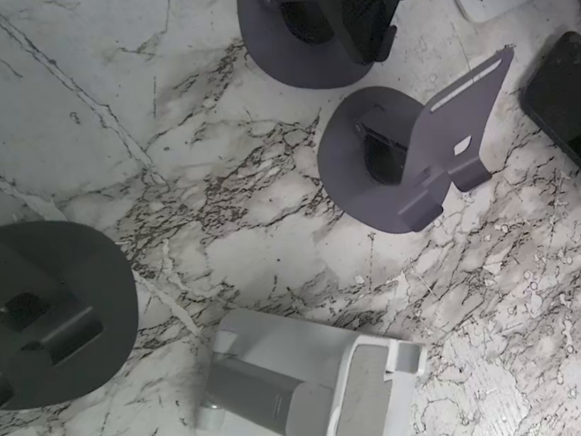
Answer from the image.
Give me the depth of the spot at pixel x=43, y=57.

~29.3 centimetres

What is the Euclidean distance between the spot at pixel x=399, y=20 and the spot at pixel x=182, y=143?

~15.0 centimetres

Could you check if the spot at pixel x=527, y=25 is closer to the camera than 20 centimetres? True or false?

False

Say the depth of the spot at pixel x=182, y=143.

~28.9 centimetres

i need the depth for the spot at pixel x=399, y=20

~30.7 centimetres

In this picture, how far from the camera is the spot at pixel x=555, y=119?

~29.1 centimetres

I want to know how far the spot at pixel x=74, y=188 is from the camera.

~28.2 centimetres

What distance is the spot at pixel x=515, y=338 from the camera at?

~27.6 centimetres

